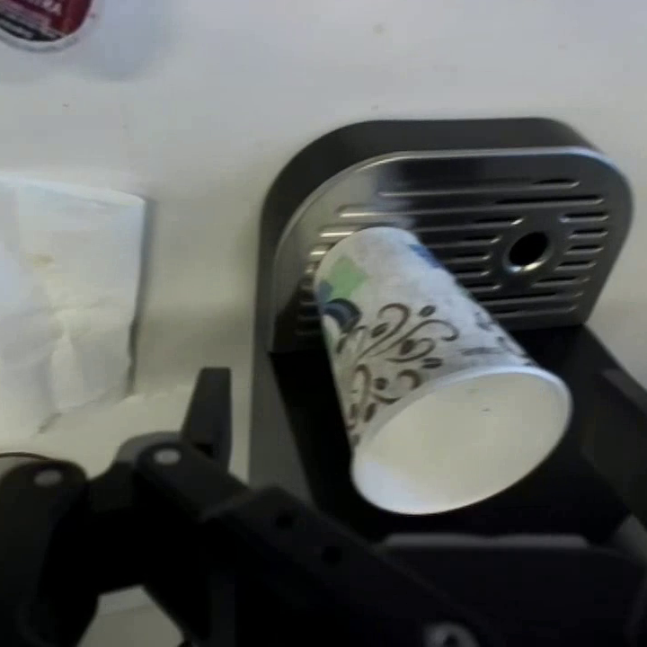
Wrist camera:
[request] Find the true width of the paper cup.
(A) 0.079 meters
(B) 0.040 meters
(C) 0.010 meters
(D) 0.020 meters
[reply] (A)
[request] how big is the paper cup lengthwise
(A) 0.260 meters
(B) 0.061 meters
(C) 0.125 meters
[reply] (C)
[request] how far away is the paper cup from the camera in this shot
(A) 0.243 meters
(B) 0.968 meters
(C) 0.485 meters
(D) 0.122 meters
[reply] (A)
